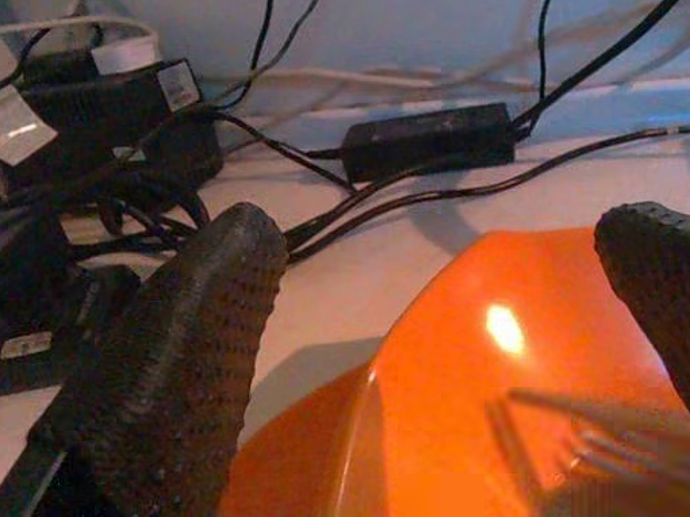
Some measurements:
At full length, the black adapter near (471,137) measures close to 13.0 cm.
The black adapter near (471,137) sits 40.6 cm from the camera.
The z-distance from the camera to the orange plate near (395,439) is 15.4 cm.
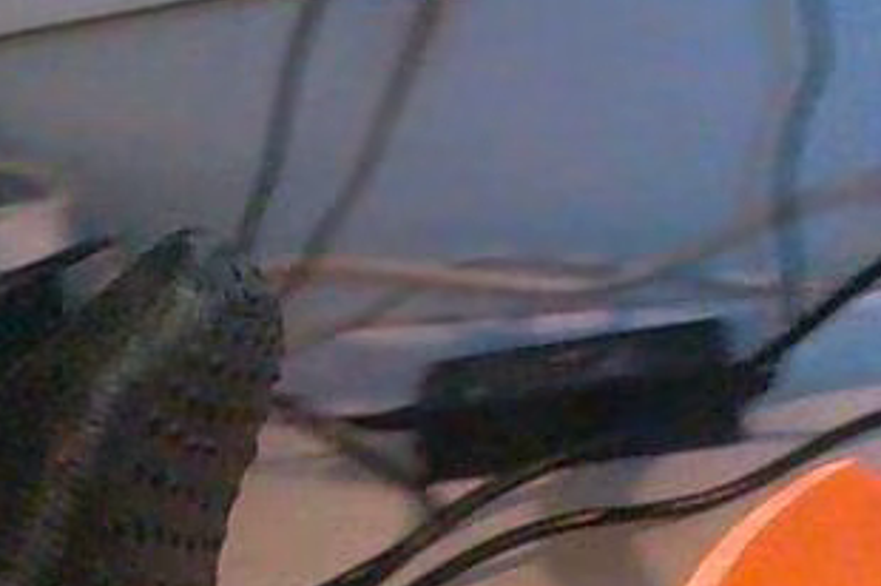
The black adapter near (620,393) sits 44.5 cm from the camera.
